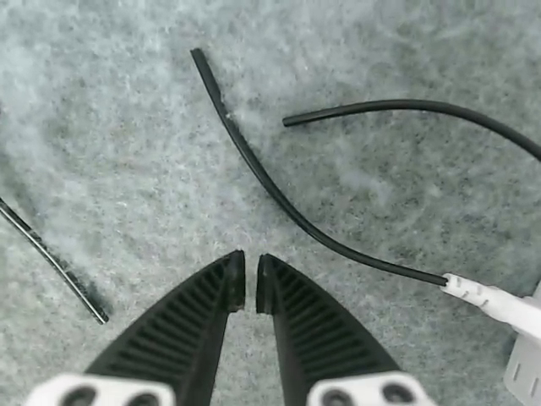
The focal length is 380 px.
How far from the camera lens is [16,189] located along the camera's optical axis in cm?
14.5

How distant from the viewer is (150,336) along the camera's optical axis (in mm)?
90

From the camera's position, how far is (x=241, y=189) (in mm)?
145

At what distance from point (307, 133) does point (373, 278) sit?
6.3 cm

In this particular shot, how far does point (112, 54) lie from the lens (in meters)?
0.134

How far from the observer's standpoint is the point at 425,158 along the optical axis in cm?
14.2

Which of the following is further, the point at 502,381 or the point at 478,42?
the point at 502,381

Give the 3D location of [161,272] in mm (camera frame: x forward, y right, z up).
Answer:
(153, -42, -29)

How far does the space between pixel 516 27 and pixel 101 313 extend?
18.6 cm

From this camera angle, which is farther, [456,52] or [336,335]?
[456,52]

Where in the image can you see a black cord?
(279,196)

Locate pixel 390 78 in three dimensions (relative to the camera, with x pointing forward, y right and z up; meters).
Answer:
(0.135, 0.044, 0.042)

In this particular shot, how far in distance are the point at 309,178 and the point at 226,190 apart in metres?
0.032

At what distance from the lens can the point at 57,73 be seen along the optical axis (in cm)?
13.5

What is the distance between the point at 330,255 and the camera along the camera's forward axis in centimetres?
15.0

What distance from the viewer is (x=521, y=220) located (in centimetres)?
14.7

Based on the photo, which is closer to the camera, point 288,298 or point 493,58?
point 288,298
